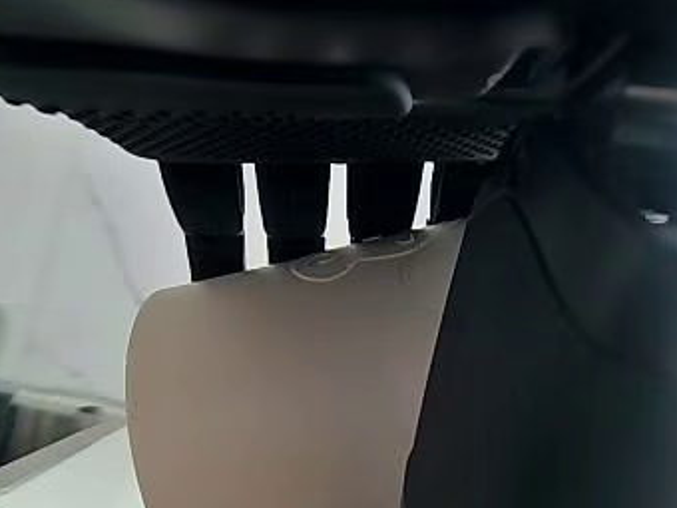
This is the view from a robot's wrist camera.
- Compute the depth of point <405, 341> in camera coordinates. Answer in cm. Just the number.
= 10.6
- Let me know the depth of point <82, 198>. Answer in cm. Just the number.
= 84.6
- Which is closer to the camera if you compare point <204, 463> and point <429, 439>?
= point <429, 439>
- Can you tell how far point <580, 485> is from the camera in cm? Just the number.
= 6.4
